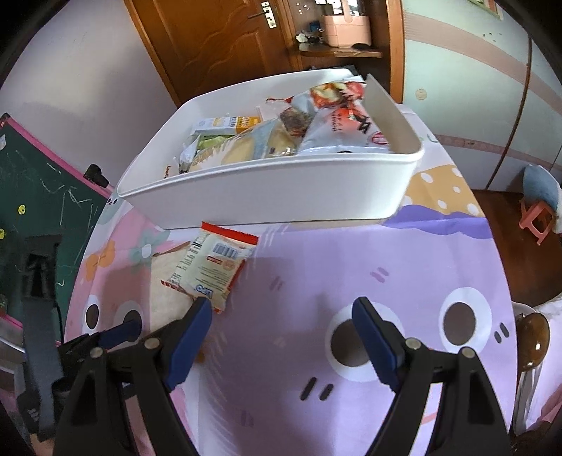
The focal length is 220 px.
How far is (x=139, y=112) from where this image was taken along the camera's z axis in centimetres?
87.7

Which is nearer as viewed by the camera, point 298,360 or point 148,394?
point 148,394

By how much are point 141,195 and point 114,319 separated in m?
0.170

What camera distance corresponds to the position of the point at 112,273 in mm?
249

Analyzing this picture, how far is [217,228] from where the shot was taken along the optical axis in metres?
0.225

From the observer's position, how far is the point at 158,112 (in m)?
1.035

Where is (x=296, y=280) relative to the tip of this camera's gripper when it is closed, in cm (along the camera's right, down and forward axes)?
(1.2, -0.2, 5.9)

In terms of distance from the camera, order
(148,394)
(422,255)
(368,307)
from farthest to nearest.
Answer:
(422,255) → (368,307) → (148,394)

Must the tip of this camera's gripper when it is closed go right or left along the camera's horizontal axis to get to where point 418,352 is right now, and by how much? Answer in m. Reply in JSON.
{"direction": "right", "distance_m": 0.054}

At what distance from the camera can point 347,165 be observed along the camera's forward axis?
0.449 ft

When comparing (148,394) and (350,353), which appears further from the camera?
(350,353)

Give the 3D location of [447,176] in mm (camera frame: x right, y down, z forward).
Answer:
(215, -84, 207)

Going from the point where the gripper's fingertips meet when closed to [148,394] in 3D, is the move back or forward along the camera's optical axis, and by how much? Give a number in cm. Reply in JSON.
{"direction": "back", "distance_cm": 8.4}

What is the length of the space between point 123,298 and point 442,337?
14.01 inches

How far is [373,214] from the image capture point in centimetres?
19.0

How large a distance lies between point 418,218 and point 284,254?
0.144 m

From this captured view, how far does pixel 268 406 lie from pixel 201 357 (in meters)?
0.075

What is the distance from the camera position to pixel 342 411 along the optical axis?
4.83 inches

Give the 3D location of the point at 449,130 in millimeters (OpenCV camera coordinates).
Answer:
(742, -493, 633)

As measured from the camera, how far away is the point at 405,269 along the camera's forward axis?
0.555ft

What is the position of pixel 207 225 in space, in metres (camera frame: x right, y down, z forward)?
(-0.083, -0.018, 0.230)

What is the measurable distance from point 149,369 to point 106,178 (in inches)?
43.30

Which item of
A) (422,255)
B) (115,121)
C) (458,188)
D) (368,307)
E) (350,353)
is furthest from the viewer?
(115,121)

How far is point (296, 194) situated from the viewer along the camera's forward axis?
0.573ft

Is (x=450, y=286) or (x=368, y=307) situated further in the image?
(x=450, y=286)

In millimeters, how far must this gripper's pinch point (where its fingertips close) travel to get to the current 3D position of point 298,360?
64

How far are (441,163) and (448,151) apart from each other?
837mm
